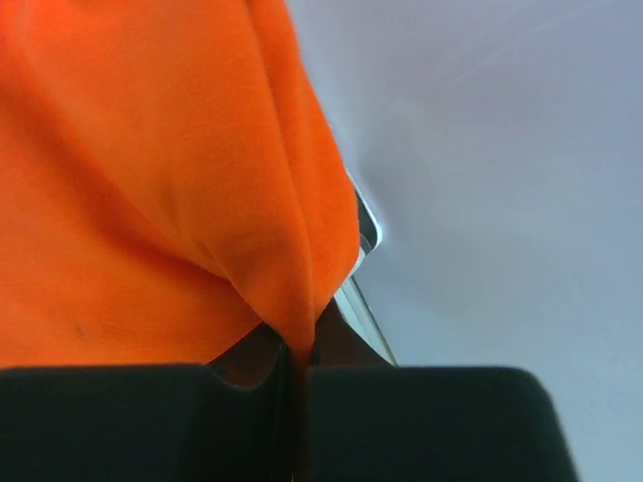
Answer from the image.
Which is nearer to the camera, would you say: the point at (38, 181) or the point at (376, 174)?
The point at (38, 181).
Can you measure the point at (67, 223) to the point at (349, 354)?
Close to 14.1 cm.
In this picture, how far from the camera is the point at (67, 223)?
16.3 cm from the camera.
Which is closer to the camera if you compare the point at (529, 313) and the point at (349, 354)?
the point at (349, 354)
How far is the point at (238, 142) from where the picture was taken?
I'd estimate 13.4 cm.
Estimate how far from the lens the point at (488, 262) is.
About 21.1 cm.
